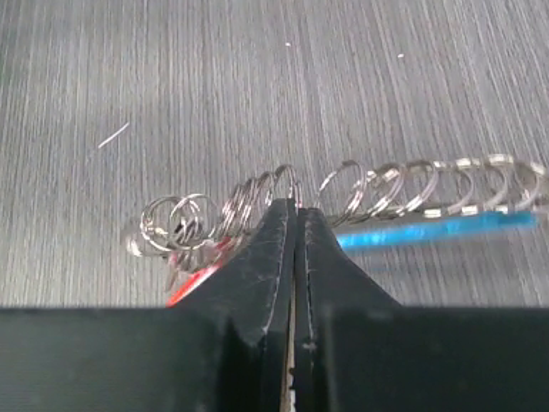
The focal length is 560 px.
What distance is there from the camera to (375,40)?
34.3 centimetres

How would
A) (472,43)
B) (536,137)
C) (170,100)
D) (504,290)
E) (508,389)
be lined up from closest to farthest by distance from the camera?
(508,389) → (504,290) → (536,137) → (472,43) → (170,100)

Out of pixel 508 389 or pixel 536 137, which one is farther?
pixel 536 137

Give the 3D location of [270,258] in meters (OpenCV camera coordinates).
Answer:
(-0.001, 0.010, 0.105)

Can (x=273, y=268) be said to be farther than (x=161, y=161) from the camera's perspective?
No

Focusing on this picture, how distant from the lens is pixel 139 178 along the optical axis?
342 millimetres

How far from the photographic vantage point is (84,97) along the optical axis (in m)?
0.369

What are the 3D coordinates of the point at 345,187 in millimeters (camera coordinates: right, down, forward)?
(40, -11, 315)

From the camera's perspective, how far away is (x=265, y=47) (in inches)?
14.01

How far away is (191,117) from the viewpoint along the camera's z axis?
349mm

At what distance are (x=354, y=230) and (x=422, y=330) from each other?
0.274m

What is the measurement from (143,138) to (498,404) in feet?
1.105

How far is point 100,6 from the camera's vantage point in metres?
0.394

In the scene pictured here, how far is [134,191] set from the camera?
1.114ft

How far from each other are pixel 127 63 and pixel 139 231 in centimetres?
12.0

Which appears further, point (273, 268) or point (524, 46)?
point (524, 46)

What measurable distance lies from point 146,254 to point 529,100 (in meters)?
0.237

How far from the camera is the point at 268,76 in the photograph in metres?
0.349

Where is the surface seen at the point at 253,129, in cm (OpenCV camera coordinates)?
(-1.3, -4.7, 33.8)

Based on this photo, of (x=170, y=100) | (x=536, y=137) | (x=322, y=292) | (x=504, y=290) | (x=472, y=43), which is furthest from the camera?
(x=170, y=100)

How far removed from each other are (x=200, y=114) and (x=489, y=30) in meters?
0.187

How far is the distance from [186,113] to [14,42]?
0.150 m

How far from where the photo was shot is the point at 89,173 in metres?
0.350
